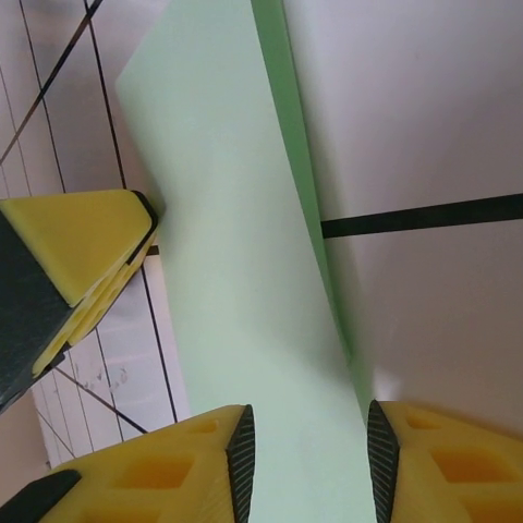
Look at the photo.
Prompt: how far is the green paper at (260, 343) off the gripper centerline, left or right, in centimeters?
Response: About 1.5 centimeters to the left, I think.

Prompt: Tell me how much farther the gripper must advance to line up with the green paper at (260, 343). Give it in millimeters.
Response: Estimated 38 millimeters.

